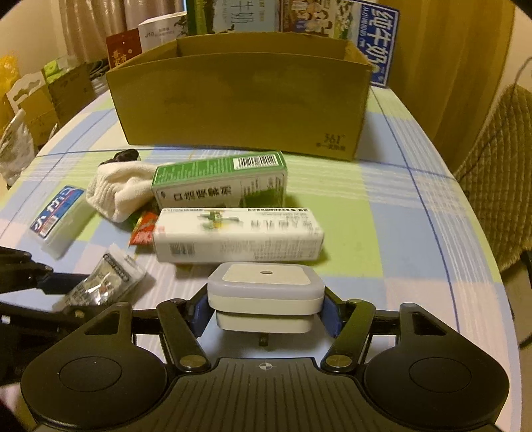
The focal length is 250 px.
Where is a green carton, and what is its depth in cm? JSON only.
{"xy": [219, 181], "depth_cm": 20.0}
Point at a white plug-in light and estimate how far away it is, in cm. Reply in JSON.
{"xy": [266, 292], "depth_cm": 10.7}
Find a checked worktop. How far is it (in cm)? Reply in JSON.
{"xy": [399, 239], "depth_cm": 22.1}
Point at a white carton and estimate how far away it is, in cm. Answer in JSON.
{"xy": [238, 236], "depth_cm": 17.3}
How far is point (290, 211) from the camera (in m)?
0.193
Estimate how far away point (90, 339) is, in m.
0.056
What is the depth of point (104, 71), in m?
1.038
